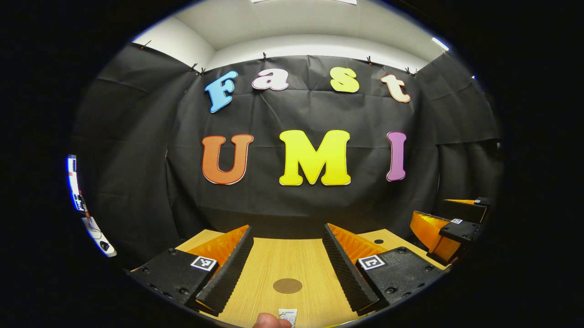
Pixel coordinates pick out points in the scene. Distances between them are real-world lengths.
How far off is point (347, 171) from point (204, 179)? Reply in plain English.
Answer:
Somewhere around 28.4 inches.
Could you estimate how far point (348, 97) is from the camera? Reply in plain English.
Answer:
Around 27.3 inches.
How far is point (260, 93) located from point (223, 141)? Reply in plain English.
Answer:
My estimate is 14.0 inches.
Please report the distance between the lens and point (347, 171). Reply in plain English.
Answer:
Roughly 26.2 inches from the viewpoint.
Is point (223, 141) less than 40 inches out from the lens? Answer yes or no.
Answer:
Yes
